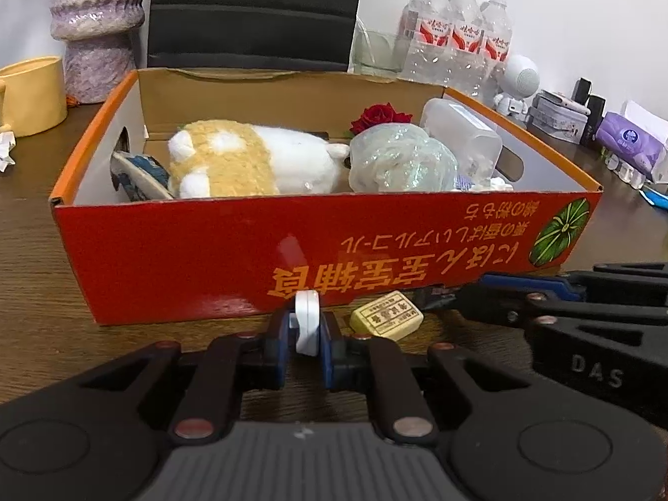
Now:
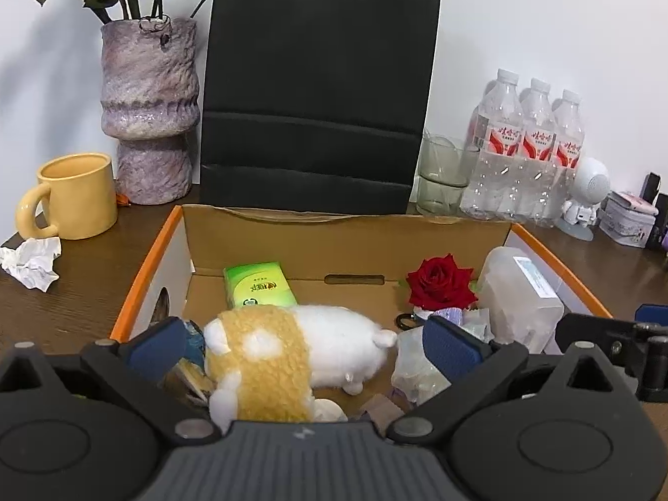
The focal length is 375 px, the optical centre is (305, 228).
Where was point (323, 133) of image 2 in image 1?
[263, 17]
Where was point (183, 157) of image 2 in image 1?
[129, 55]
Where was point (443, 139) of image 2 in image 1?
[376, 33]
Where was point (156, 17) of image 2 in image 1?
out of view
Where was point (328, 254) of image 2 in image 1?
[274, 110]
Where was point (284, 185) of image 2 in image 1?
hidden
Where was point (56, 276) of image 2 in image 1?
[12, 161]
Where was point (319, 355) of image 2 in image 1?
[279, 162]
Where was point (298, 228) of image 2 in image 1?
[246, 84]
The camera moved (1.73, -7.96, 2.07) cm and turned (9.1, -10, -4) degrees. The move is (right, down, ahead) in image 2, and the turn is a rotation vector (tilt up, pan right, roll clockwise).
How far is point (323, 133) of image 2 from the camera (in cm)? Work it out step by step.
Match in image 1: (263, 17)
Lens distortion: too large to triangulate
Depth ≈ 41.1 cm
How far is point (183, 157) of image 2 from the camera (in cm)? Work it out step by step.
Match in image 1: (129, 55)
Lens distortion: too large to triangulate
Depth ≈ 47.1 cm
